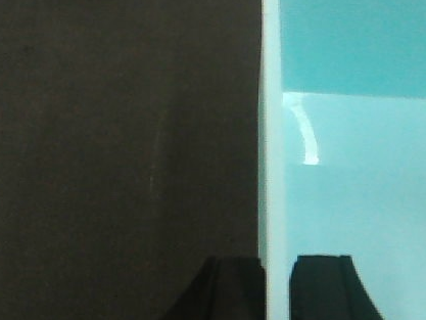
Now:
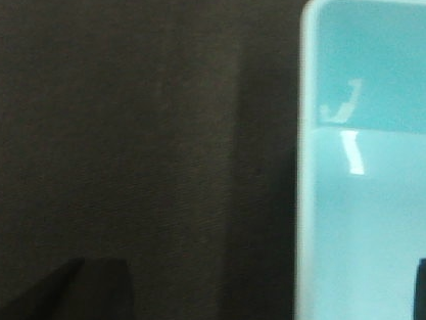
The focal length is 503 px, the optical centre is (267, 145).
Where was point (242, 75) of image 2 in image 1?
[209, 168]
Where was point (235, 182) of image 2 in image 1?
[208, 247]
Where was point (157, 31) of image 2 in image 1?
[145, 141]
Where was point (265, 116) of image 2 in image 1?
[227, 197]
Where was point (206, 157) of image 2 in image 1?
[186, 231]
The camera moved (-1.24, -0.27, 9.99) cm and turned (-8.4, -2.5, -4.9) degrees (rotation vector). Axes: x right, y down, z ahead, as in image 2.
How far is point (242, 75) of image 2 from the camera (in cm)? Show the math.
Same point in image 1: (209, 168)
Lens distortion: small
With the camera's turn undone = (209, 168) rotated by (8.4, 2.5, 4.9) degrees = (232, 90)
Shift in y = 90 - 75 = 15 px
Pixels from centre = 90 - 145 = -55 px
Depth = (focal length × move down - pixels from centre × move ahead) / shift = (503 × (-0.27) - (-55) × 9.99) / 15 = (-135.81 - (-549.45)) / 15 = 413.64 / 15 = 27.6 cm
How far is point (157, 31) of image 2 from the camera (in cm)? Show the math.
Same point in image 1: (145, 141)
Lens distortion: small
With the camera's turn undone = (145, 141) rotated by (8.4, 2.5, 4.9) degrees = (170, 58)
Shift in y = 58 - 31 = 27 px
Pixels from centre = 58 - 145 = -87 px
Depth = (focal length × move down - pixels from centre × move ahead) / shift = (503 × (-0.27) - (-87) × 9.99) / 27 = (-135.81 - (-869.13)) / 27 = 733.32 / 27 = 27.2 cm
